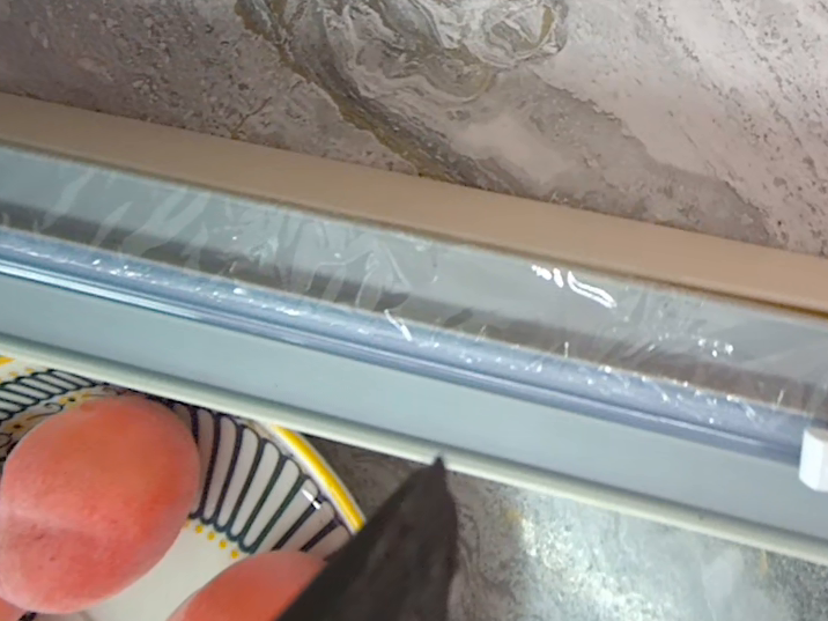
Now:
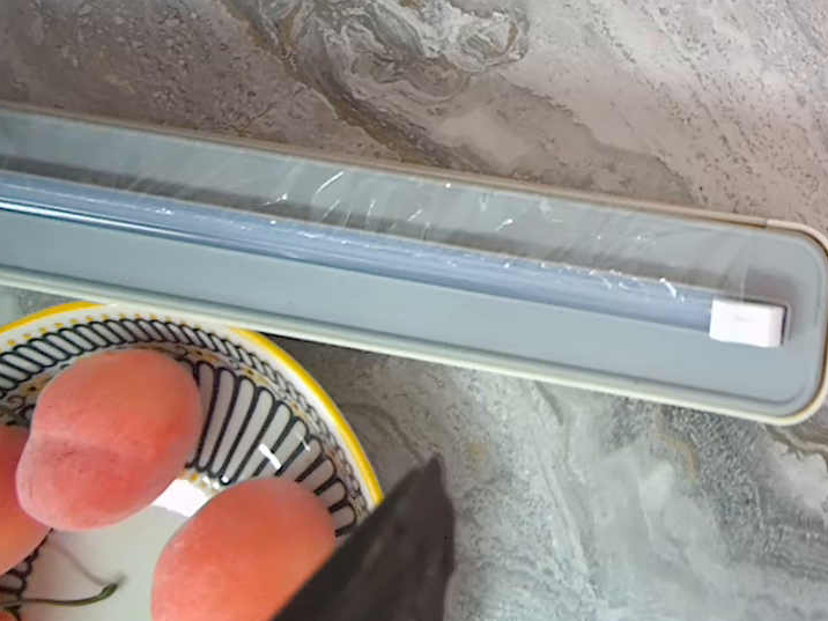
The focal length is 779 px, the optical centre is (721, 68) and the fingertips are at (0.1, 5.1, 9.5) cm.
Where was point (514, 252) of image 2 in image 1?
[546, 347]
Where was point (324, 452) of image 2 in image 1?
[334, 517]
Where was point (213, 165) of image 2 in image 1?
[183, 213]
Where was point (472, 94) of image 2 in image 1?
[500, 95]
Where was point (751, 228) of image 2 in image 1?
out of view
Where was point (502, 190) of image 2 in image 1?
[532, 258]
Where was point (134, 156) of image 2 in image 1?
[92, 199]
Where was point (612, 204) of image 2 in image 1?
[671, 279]
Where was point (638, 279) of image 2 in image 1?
[705, 392]
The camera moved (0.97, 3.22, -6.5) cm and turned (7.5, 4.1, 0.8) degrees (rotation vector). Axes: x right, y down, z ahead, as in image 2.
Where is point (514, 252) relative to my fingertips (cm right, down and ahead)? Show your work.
Match in image 1: (546, 347)
Lens distortion: small
With the camera's turn undone = (546, 347) rotated by (-7.5, -4.1, -0.8) degrees = (479, 478)
Shift in y = 478 - 252 = 226 px
Pixels from centre = 478 - 68 = 410 px
Depth = (focal length * move down - pixels from centre * move ahead) / shift = (779 * 3.22 - 410 * (-6.5)) / 226 = (2508.38 - (-2665)) / 226 = 5173.38 / 226 = 22.9 cm
Right of the camera: about -6.1 cm
Down from the camera: about 5.1 cm
Offset = (right, down, depth) - fingertips = (-6.1, 5.1, 22.9) - (0.1, 5.1, 9.5) = (-6.2, 0.0, 13.4) cm
Would the fingertips close on that exact spot? no
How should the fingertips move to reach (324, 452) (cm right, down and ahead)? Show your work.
Match in image 1: (334, 517)
Lens distortion: small
With the camera's turn undone = (334, 517) rotated by (-7.5, -4.1, -0.8) degrees = (229, 695)
Shift in y = 695 - 452 = 243 px
Pixels from centre = 695 - 68 = 627 px
Depth = (focal length * move down - pixels from centre * move ahead) / shift = (779 * 3.22 - 627 * (-6.5)) / 243 = (2508.38 - (-4075.5)) / 243 = 6583.88 / 243 = 27.1 cm
Right of the camera: about -13.9 cm
Down from the camera: about 12.5 cm
Offset = (right, down, depth) - fingertips = (-13.9, 12.5, 27.1) - (0.1, 5.1, 9.5) = (-14.0, 7.4, 17.6) cm
Would the fingertips close on that exact spot? no
